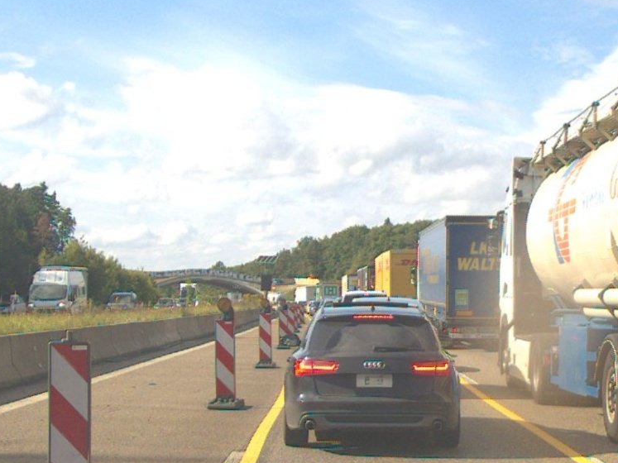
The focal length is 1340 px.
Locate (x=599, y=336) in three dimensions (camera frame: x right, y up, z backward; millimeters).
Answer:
(3489, -1193, -15812)

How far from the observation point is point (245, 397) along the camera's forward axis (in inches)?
822

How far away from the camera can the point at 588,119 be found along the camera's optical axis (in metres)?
16.3

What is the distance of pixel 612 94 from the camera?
15.1 metres

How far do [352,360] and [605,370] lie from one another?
354 cm

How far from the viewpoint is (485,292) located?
40.9 metres

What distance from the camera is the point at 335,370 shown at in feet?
44.0

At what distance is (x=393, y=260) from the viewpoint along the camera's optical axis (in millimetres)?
68247

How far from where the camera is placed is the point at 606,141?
16.8 metres

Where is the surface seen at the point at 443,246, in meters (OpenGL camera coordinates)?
(4.17, -0.45, -41.13)

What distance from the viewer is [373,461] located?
1268 centimetres

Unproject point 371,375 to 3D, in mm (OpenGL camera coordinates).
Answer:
(619, -1360, -13177)

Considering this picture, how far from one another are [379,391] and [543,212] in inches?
296

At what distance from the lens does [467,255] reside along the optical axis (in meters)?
41.0
